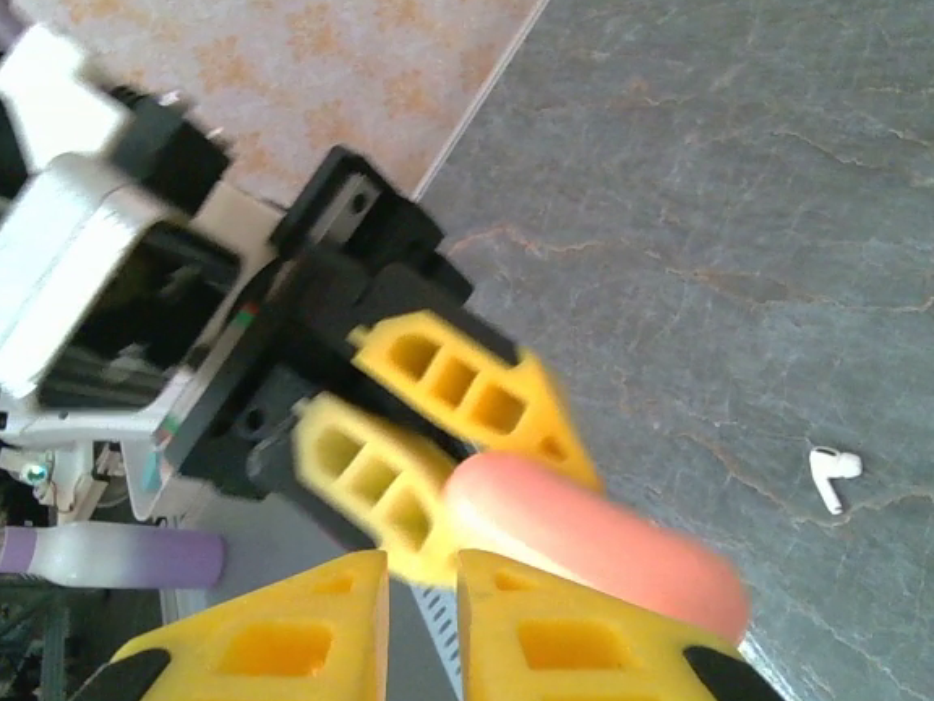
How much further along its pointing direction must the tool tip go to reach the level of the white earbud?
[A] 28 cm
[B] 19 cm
B
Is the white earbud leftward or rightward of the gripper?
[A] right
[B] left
A
